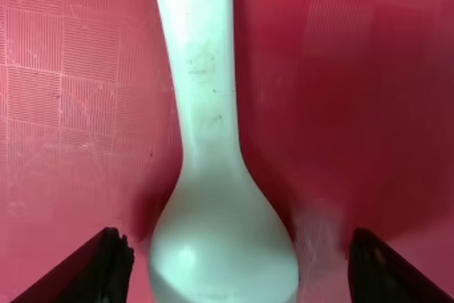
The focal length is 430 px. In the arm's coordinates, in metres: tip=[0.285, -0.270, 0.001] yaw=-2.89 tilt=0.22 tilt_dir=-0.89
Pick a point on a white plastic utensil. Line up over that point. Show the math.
White plastic utensil: pixel (222, 263)
Spot straight below the gripper: (235, 250)
Error right in the image ≈ -0.002 m
Error up in the image ≈ 0.000 m
Image right, in the arm's axes = (cos(yaw), sin(yaw)) = (cos(-2.89), sin(-2.89)) = (-0.969, -0.249)
Image up, in the arm's axes = (-sin(yaw), cos(yaw)) = (0.249, -0.969)
Move = error right × image right + error up × image up = -0.002 × (-0.969, -0.249) + 0.000 × (0.249, -0.969) = (0.002, 0.000) m
New position = tip + move = (0.285, -0.270) + (0.002, 0.000) = (0.287, -0.270) m
Length of the move = √(0.002² + 0.000²) = 0.002 m
Lined up before the move (within 0.02 m)? 0.002 < 0.02, so yes
